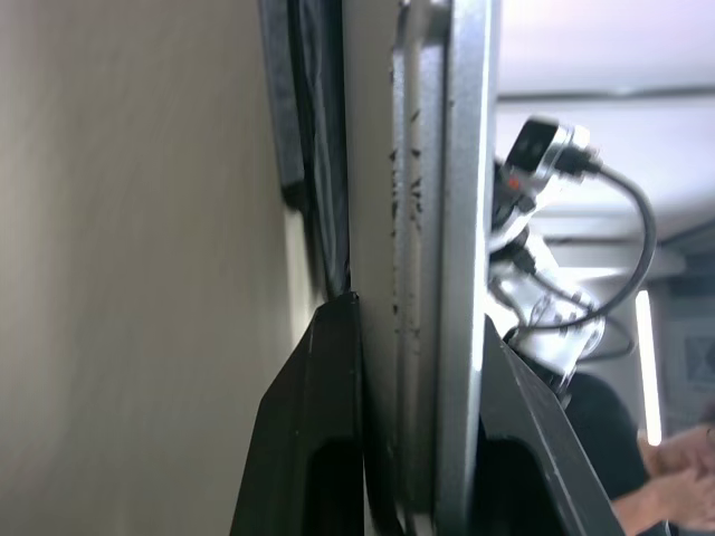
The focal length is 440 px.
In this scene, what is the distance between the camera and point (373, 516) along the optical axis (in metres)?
0.068

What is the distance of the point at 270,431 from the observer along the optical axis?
2.44 inches

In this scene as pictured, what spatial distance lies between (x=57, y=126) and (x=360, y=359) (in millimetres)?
58

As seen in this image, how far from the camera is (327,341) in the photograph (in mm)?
72

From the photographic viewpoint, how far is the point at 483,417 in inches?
2.41

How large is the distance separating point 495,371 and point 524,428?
11 millimetres

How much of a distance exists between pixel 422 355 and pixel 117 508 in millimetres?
61

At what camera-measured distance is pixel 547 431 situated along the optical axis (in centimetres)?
6.1

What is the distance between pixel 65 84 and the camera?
67mm

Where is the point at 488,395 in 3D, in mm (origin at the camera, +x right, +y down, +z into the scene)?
(19, 19, 65)

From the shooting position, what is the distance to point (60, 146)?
6.7 cm

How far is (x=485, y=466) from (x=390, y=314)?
0.025 metres

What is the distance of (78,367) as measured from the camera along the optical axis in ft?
0.227

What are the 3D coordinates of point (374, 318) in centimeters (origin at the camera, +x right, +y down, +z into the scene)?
(0.3, 0.8, 6.6)

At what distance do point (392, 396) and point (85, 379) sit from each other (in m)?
0.050

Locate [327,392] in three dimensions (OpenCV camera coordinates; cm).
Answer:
(-0.4, 1.8, 6.4)

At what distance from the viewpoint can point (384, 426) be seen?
62 millimetres
